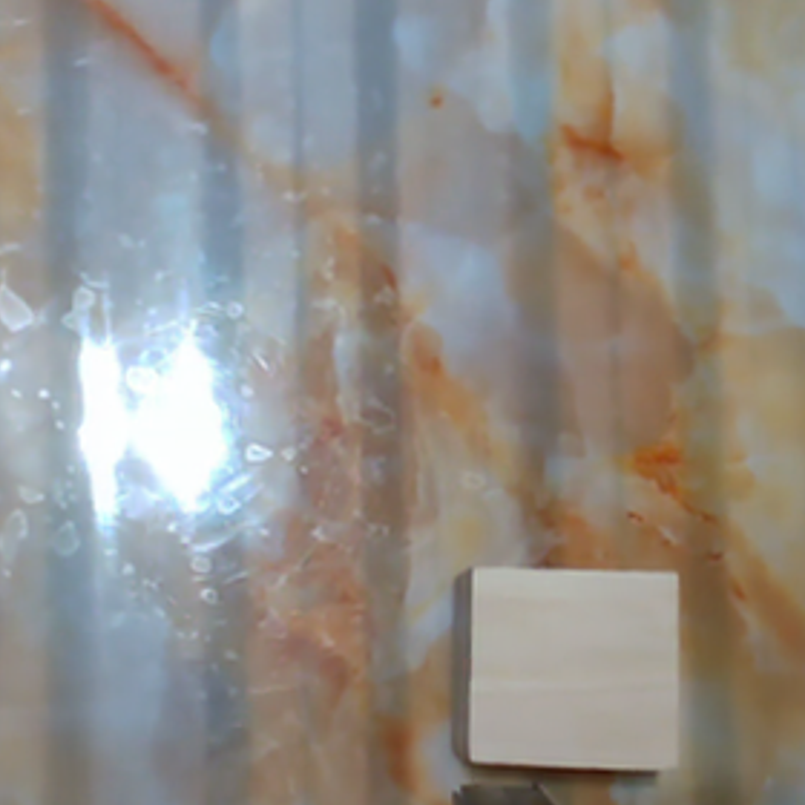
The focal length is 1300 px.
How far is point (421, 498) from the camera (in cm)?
37.0
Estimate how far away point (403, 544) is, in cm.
36.9
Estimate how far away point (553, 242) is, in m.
0.375
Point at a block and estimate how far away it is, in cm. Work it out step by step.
Pixel: (570, 654)
Edges: (464, 669), (677, 669)
Span in pixels = 677 − 464 = 213 px
Actual span ≈ 5.2 cm
Depth = focal length × actual span / span in pixels = 1300 × 5.2 / 213 = 31.7 cm
